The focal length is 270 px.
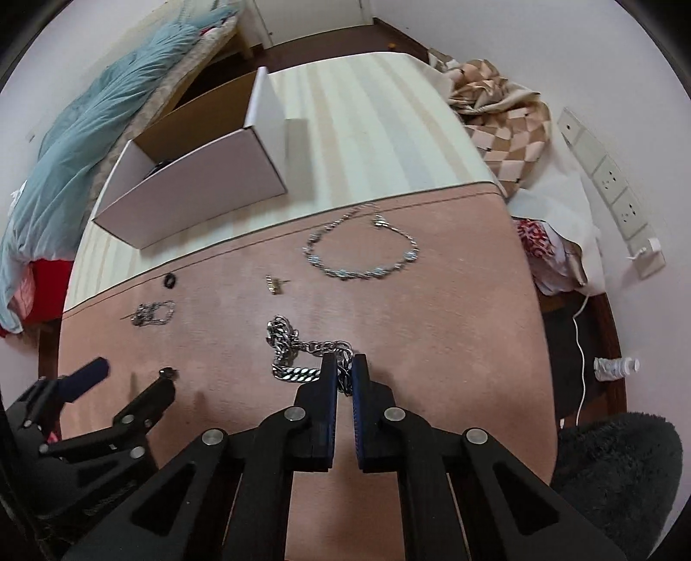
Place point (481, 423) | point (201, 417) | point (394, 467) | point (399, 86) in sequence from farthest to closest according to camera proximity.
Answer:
point (399, 86)
point (201, 417)
point (481, 423)
point (394, 467)

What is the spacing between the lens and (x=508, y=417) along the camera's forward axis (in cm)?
12.1

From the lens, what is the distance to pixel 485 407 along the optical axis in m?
0.126

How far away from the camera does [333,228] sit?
18.0cm

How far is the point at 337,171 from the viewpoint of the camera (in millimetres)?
198

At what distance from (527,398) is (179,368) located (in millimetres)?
237

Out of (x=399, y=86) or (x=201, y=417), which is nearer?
(x=201, y=417)

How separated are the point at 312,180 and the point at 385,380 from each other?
6.22 inches

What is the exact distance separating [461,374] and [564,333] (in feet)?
1.910

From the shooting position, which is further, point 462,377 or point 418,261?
point 418,261

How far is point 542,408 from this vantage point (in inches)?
4.61

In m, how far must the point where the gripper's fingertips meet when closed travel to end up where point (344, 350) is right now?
0.019

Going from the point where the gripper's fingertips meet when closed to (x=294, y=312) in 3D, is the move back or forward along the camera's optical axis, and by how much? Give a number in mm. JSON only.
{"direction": "forward", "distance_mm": 36}

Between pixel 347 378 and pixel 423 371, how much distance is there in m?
0.044

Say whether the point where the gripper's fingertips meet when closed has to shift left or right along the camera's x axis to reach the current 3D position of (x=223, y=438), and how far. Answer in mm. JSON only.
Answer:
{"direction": "left", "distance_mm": 34}

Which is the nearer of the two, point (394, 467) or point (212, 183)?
point (394, 467)

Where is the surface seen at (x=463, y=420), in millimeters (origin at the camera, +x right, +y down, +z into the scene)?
(67, 71, 127)

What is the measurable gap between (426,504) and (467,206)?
18.0 centimetres

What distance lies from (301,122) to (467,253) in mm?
209

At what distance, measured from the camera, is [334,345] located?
15.4 cm

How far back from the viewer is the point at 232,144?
0.466 ft

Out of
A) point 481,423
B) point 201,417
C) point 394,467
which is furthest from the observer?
point 201,417

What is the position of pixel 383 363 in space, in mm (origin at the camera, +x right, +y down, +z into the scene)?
(22, 40, 146)

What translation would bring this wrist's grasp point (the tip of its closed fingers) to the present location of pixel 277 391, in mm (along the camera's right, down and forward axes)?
(-41, 23, 22)

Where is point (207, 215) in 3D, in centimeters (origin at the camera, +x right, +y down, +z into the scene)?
(-11.8, -6.8, 20.2)

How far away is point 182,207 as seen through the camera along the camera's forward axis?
0.184m

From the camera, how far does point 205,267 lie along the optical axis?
0.627 ft
